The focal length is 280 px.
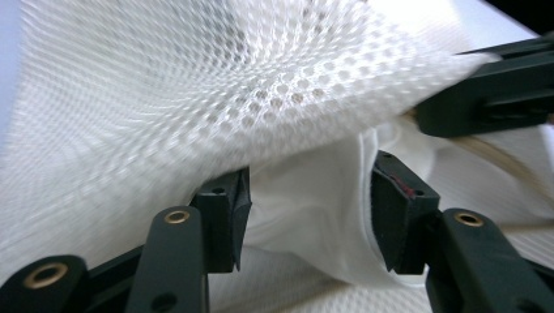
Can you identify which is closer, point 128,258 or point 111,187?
point 128,258

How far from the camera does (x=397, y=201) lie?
0.242ft

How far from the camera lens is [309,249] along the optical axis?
0.365 feet

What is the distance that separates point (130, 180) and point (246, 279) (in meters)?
0.064

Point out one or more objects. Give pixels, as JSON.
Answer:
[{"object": "raised mesh", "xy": [196, 98]}]

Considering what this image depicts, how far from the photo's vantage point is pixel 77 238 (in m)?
0.091

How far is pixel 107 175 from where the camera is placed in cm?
8.7

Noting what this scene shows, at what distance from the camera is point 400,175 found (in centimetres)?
8.1

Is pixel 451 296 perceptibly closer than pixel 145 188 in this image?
Yes

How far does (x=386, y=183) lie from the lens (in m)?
0.081

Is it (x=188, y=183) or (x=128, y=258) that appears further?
(x=188, y=183)

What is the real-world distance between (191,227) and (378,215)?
2.13 inches

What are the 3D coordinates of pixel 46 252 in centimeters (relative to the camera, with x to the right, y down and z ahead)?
(-7.6, 3.1, 9.2)

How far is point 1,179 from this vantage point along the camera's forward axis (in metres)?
0.112

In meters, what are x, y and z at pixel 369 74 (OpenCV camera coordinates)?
(0.024, -0.022, 0.075)

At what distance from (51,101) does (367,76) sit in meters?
0.139

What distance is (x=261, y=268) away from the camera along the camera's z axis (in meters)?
0.113

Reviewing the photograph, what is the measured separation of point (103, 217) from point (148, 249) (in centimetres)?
4.2
